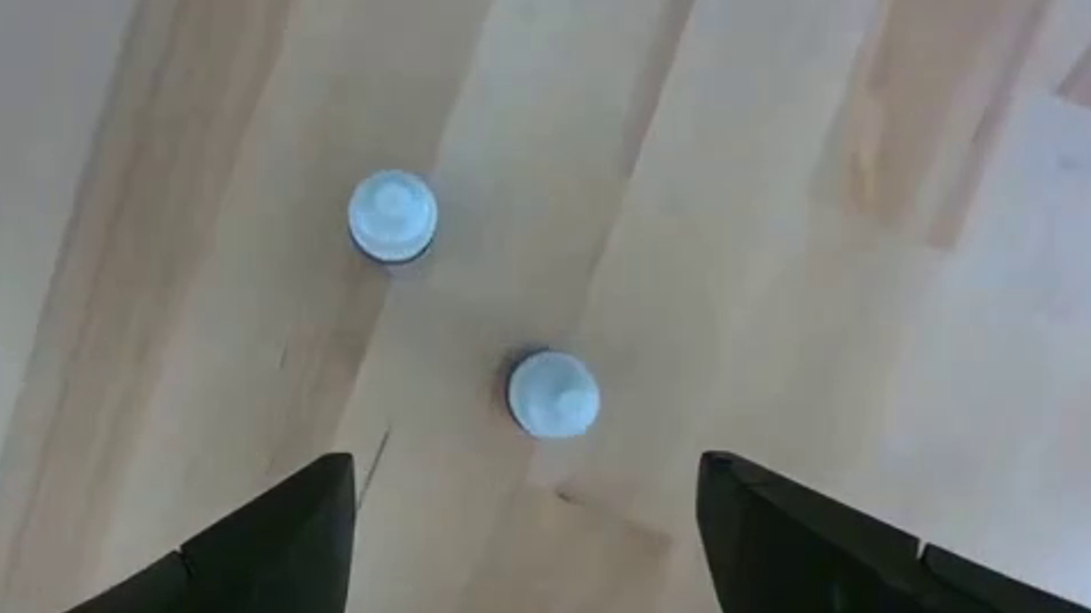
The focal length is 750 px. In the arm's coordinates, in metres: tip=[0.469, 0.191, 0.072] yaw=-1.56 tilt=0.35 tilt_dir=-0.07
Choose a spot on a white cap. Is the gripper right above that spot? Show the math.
White cap: at (392, 207)
Spot straight below the gripper: (507, 440)
Offset right in the picture ≈ -0.024 m
Offset up in the picture ≈ 0.048 m
Picture right, in the arm's axes = (cos(yaw), sin(yaw)) = (cos(-1.56), sin(-1.56)) = (0.011, -1.000)
Picture up, in the arm's axes = (-sin(yaw), cos(yaw)) = (1.000, 0.011)
Move = offset right · picture right + offset up · picture up = -0.024 · (0.011, -1.000) + 0.048 · (1.000, 0.011) = (0.048, 0.025) m
Target = tip + move = (0.469, 0.191) + (0.048, 0.025) = (0.517, 0.216) m
Length of the move = √(0.048² + 0.025²) = 0.054 m
Lined up (within 0.02 m)? 0.054 ≥ 0.02, so no
